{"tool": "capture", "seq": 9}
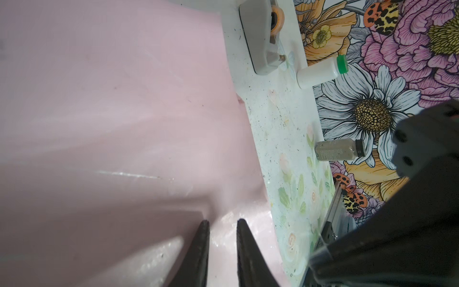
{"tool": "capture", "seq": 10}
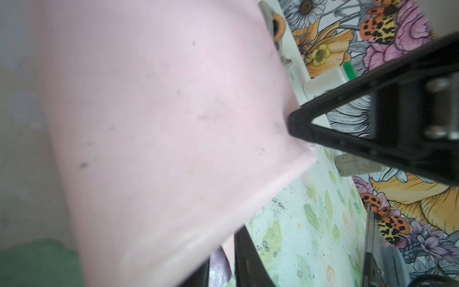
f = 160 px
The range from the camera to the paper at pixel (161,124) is 5cm.
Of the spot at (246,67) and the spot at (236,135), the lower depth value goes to the spot at (236,135).
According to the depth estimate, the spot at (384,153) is 9cm from the camera.
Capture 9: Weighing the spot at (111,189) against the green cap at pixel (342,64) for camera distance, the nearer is the spot at (111,189).
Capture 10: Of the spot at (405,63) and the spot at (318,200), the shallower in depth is the spot at (405,63).
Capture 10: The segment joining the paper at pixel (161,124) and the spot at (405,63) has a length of 12cm.
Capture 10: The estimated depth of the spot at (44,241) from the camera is 8cm.
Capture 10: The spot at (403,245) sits 49cm from the camera.
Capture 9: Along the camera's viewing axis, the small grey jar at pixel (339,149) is 43cm out.
